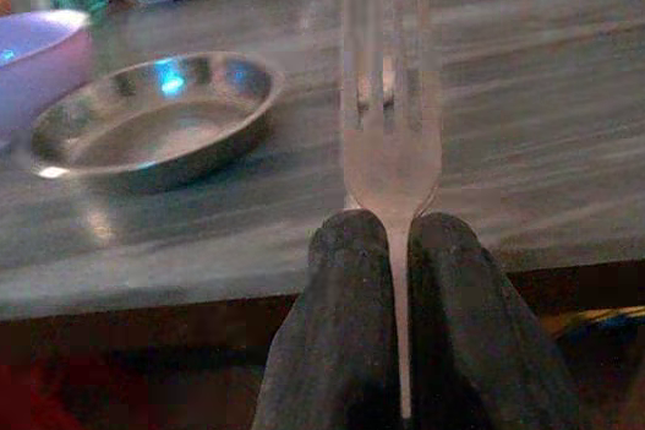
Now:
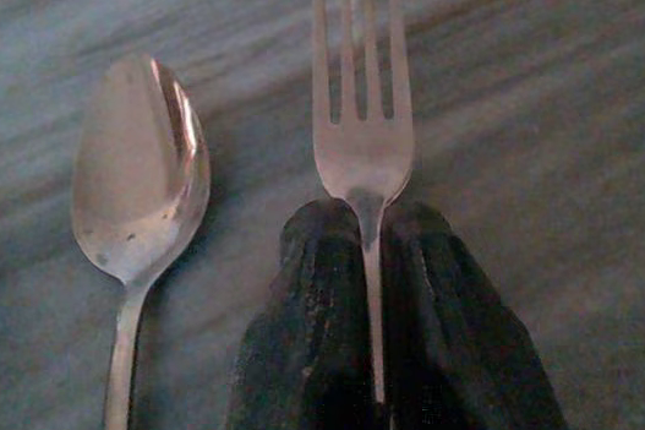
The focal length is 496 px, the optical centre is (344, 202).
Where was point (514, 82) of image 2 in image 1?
[516, 75]
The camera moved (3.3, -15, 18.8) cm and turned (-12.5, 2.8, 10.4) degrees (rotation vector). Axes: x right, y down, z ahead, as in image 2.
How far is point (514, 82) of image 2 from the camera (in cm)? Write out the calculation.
Match in image 1: (516, 75)
Lens distortion: small
Without the rotation = (516, 75) rotated by (12.5, -2.8, -10.4) degrees = (466, -76)
Disparity in y = -76 - 82 = -158 px
Pixels from centre = -76 - 202 = -278 px
Depth = (focal length · move down - pixels from centre · move ahead) / disparity = (496 · (-15) - (-278) · 18.8) / (-158) = (-7440 - (-5226.4)) / (-158) = -2213.6 / (-158) = 14.0 cm
